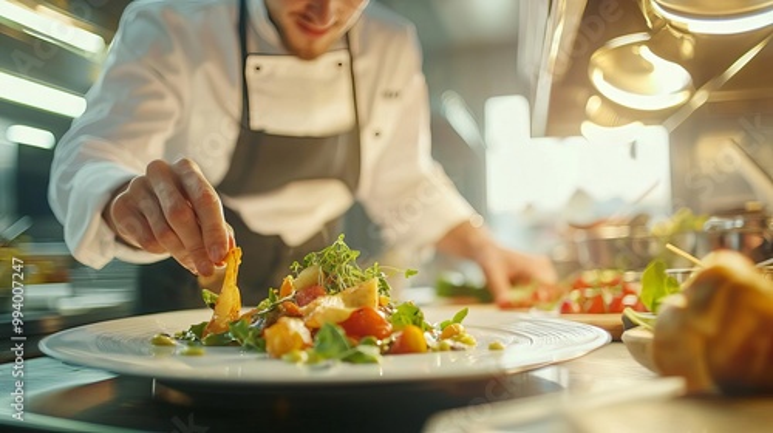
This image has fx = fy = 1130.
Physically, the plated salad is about 194 mm in length.
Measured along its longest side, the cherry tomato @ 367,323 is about 28 mm.
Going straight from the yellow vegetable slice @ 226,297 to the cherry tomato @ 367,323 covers 112 mm.
